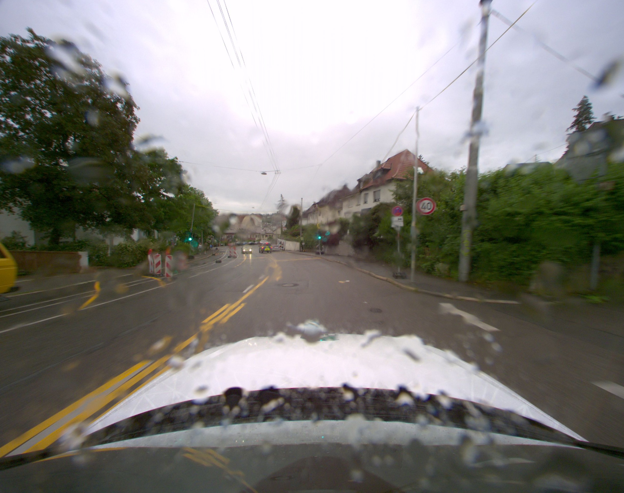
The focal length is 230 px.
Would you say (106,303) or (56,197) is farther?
(56,197)

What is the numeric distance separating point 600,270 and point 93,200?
1038 inches

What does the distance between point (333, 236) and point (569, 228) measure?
2338 cm

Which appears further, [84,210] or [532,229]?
[84,210]

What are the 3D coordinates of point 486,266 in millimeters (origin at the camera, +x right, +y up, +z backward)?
(5591, -686, -7651)

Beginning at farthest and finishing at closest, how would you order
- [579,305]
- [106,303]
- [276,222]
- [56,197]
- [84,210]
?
1. [276,222]
2. [56,197]
3. [84,210]
4. [106,303]
5. [579,305]

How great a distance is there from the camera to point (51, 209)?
15.2m

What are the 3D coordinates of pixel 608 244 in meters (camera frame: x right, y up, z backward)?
(7.30, 0.01, -5.83)

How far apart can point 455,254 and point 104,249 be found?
21.1 metres

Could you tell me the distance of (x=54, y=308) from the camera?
6.12m

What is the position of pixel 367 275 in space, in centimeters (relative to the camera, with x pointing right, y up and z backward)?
(243, -142, -1121)

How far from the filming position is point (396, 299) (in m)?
6.28

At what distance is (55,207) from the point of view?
57.4 ft

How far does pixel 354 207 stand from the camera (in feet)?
115

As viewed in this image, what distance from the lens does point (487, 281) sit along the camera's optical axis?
24.6ft

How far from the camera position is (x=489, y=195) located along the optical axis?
26.9ft

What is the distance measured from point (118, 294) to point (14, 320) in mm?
2700

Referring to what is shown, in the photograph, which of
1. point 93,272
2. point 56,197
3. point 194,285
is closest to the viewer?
point 194,285

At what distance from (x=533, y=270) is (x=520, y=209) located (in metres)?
1.63

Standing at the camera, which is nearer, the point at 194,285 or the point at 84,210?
the point at 194,285

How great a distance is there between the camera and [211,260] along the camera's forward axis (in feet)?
87.0

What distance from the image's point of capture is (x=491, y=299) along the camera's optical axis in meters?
5.73

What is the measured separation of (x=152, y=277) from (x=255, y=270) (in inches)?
213
